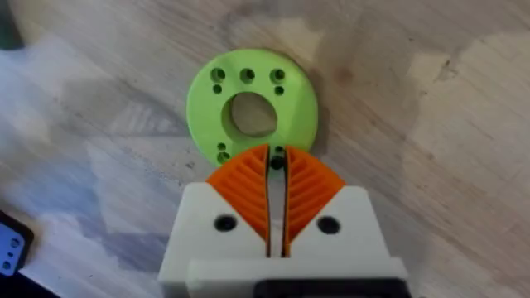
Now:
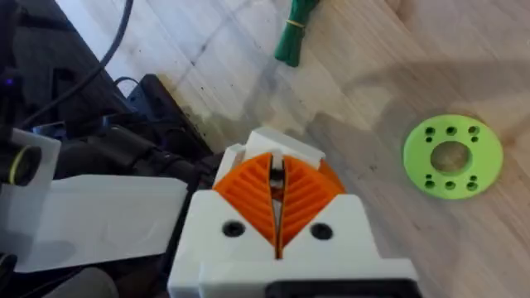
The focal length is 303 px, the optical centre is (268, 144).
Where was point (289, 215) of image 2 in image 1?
on the gripper
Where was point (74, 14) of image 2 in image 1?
out of view
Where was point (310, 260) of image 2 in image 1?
on the gripper
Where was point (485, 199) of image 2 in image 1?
[341, 165]
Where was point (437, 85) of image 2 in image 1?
[218, 20]
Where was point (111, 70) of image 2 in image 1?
out of view
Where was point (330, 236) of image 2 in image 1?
on the gripper
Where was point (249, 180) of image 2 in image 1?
on the gripper
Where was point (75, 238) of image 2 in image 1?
out of view
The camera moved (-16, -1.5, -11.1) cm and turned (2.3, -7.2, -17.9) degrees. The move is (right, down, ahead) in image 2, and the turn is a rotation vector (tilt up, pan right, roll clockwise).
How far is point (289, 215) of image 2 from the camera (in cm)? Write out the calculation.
In image 1: it moves with the camera, so can't triangulate
Depth by eye ≈ 12.9 cm
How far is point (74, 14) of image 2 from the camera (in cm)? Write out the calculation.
In image 1: out of view, so can't triangulate
Depth by eye ≈ 48.4 cm
